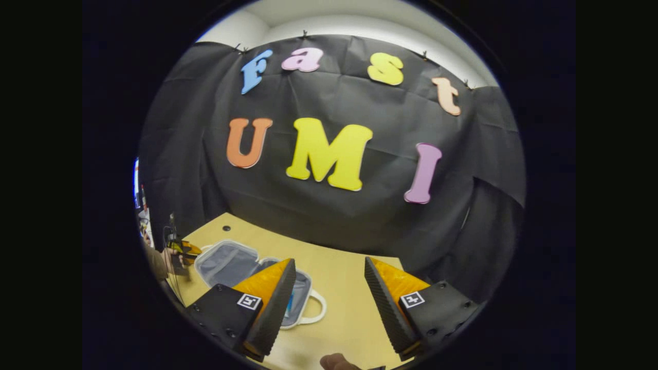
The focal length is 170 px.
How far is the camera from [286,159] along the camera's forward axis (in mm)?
727

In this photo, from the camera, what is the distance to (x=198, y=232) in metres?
0.61

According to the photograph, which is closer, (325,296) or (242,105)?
(325,296)

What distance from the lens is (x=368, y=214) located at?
699 mm

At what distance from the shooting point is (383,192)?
2.182 feet

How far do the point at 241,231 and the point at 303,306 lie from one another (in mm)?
590

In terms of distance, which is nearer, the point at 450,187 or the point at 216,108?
the point at 450,187

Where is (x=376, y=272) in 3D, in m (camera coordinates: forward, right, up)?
(0.107, 0.036, -0.075)

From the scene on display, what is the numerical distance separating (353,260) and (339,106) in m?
0.82

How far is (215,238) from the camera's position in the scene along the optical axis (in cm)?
62.2

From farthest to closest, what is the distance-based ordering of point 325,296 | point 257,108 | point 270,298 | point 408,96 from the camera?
point 257,108 > point 408,96 > point 325,296 > point 270,298

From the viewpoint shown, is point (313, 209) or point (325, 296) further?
point (313, 209)

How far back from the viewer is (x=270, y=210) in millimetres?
797

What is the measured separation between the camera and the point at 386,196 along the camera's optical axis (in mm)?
666

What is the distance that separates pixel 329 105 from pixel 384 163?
0.39m

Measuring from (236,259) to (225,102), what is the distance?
105.6 centimetres

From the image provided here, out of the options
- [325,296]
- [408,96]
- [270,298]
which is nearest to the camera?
[270,298]

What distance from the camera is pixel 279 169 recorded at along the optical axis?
741 mm

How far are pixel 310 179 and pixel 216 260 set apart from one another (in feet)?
1.93

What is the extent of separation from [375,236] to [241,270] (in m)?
0.63

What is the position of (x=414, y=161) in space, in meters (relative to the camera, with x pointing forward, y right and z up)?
(0.623, 0.359, 0.129)

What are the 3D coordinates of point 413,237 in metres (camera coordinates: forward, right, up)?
(0.716, 0.418, -0.286)

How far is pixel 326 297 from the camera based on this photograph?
459 mm
